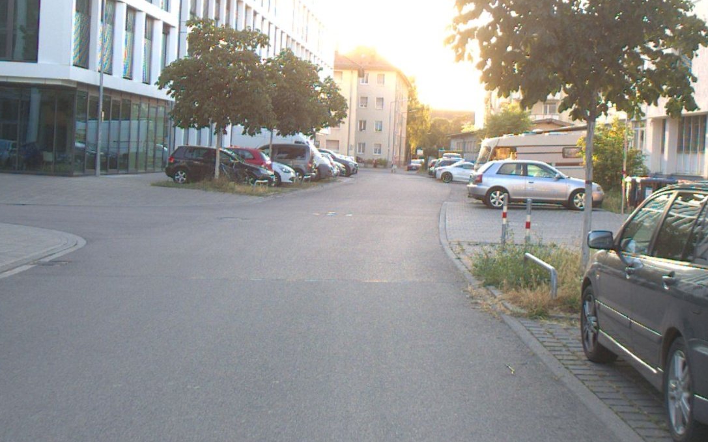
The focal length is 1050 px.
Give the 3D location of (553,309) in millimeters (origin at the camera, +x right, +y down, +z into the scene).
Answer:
(2063, 867, 10906)

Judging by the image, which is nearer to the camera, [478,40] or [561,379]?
[561,379]

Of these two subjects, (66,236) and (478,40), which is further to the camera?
(66,236)

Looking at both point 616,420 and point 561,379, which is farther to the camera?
point 561,379

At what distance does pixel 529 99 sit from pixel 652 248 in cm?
423

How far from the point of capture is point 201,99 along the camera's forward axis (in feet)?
119

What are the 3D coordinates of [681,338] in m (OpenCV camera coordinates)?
(1.88, 0.64, 6.09)

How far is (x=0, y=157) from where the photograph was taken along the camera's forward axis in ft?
149

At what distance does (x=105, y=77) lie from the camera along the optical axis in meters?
40.7

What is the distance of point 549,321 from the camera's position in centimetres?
1049

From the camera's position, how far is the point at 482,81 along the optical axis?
11650mm

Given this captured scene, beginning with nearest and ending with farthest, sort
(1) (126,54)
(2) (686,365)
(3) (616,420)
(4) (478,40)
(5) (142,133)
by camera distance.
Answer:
(2) (686,365), (3) (616,420), (4) (478,40), (1) (126,54), (5) (142,133)

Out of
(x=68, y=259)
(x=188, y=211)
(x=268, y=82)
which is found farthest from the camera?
(x=268, y=82)

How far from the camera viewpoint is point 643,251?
776cm

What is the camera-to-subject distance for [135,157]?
183ft

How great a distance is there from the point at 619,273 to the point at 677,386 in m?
1.68

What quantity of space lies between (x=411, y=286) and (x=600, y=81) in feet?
11.3

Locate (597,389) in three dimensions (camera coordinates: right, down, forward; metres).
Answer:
(1.70, 1.12, 7.41)

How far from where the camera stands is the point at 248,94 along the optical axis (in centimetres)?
3701

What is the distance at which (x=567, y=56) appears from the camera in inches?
449

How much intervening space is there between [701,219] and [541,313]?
538cm

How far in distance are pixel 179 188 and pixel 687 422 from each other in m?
32.0

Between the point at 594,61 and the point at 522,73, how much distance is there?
945mm
